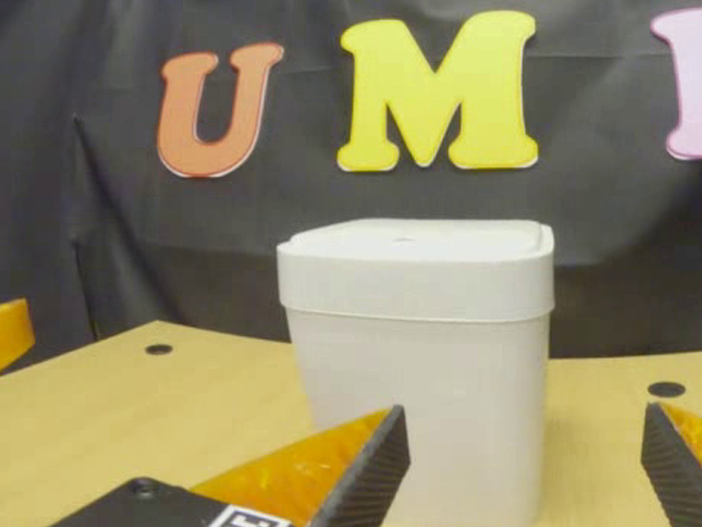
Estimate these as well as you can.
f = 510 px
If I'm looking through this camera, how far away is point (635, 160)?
Somewhere near 64.0 centimeters.
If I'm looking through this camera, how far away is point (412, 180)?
Somewhere near 81.4 centimeters.
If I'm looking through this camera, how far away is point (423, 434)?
Somewhere near 35.6 centimeters.
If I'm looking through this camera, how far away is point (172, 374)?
Somewhere near 79.3 centimeters.
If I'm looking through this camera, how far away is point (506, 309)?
Somewhere near 30.4 centimeters.
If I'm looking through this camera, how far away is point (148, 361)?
Somewhere near 84.1 centimeters.
